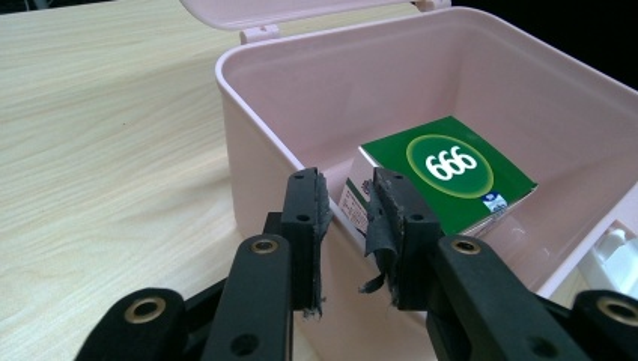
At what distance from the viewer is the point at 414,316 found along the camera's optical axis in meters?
0.084

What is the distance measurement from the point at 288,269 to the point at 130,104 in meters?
0.309

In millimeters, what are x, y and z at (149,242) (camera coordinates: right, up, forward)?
(-114, -42, 219)

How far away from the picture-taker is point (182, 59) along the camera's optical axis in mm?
364

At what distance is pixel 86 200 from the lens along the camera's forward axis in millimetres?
232

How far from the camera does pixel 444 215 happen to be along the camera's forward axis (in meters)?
0.171

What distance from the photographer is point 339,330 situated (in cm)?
14.1

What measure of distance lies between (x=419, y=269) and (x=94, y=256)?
21.4 centimetres

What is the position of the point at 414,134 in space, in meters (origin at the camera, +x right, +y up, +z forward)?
(0.062, 0.030, 0.211)

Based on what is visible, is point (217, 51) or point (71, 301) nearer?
point (71, 301)

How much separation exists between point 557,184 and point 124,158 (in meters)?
0.337

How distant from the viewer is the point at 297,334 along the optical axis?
0.193 m

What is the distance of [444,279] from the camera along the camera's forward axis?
0.217ft

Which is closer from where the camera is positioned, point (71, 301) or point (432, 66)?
point (71, 301)

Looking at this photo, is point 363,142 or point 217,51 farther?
point 217,51

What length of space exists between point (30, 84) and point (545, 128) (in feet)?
1.446

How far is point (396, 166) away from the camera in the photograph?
188mm

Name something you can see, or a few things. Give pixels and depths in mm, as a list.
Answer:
- box (249,128): 134 mm
- green carton (444,173): 191 mm
